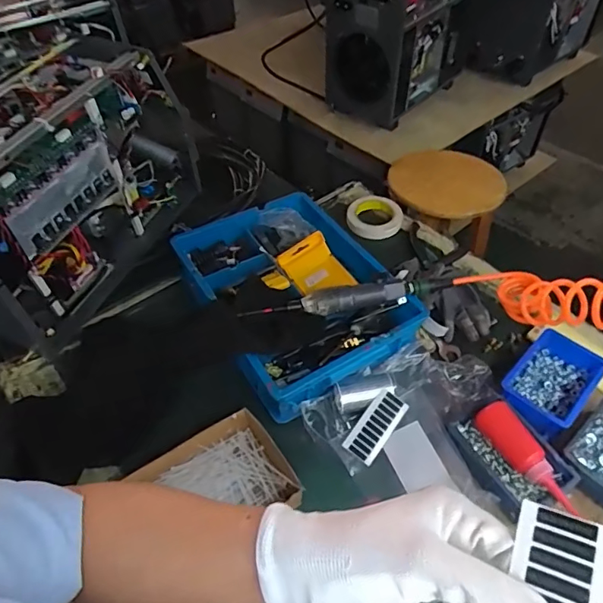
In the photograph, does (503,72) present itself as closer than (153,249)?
No

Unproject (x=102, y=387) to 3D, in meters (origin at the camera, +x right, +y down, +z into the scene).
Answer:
(-0.296, 0.128, 0.729)

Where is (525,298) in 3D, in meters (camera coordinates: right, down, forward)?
(0.326, -0.005, 0.715)

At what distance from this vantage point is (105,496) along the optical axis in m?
0.35

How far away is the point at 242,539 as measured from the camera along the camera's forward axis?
290 millimetres

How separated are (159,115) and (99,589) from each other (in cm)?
83.1

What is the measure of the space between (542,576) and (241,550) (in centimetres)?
16.2

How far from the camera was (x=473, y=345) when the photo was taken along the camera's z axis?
79.8 centimetres

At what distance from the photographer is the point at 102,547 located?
1.068 feet

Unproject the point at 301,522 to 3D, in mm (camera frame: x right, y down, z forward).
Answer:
(0, 128, 286)

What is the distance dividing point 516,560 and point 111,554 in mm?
247

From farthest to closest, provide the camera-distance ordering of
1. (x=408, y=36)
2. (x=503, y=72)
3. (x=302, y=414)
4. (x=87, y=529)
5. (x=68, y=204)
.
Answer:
(x=503, y=72) > (x=408, y=36) > (x=68, y=204) > (x=302, y=414) > (x=87, y=529)

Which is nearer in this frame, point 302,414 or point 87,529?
point 87,529

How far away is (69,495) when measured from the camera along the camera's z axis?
349 millimetres

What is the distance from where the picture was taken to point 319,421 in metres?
0.69

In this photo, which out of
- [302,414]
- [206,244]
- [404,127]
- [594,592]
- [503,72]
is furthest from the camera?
[503,72]

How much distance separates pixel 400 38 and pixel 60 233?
1.20 m

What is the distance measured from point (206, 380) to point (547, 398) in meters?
0.51

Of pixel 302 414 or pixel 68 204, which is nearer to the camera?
pixel 302 414

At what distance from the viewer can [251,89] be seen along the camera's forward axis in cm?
212.8

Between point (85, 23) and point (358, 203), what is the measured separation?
0.72 m

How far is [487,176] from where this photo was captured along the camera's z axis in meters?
1.18

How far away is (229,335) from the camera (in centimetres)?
73.3
